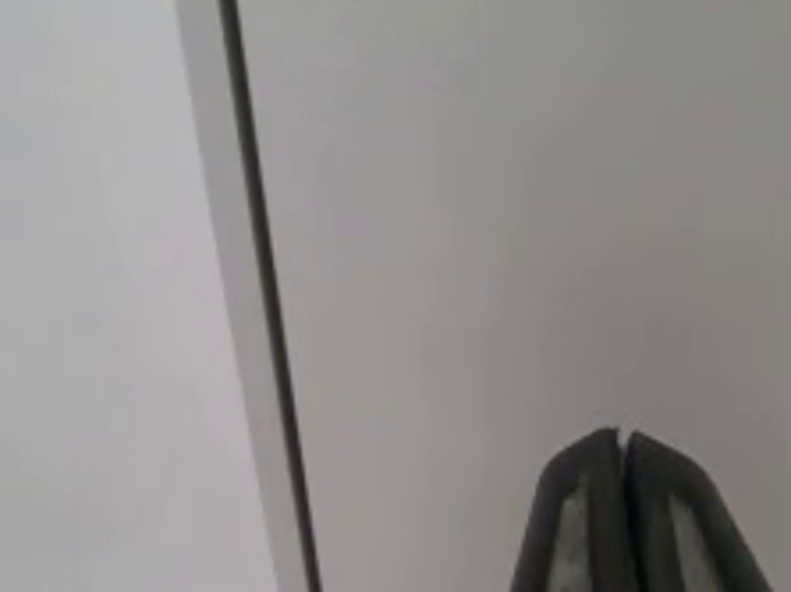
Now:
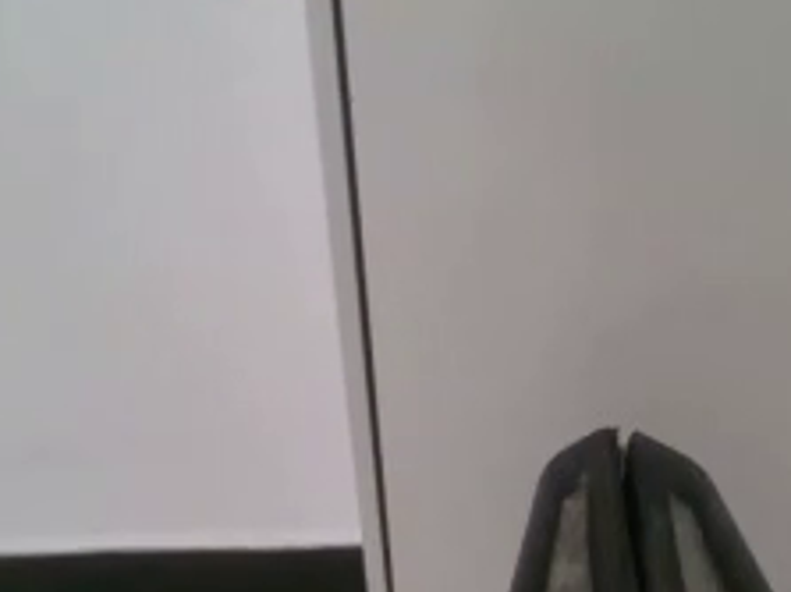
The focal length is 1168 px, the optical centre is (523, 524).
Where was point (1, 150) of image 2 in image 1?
out of view
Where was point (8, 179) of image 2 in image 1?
out of view
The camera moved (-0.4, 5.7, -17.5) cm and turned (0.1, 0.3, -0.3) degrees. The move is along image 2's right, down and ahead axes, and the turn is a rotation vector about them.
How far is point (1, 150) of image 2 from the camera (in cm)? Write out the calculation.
Match in image 1: out of view, so can't triangulate
Depth by eye ≈ 70.3 cm
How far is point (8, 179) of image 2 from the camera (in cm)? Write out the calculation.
Match in image 1: out of view, so can't triangulate
Depth by eye ≈ 71.3 cm
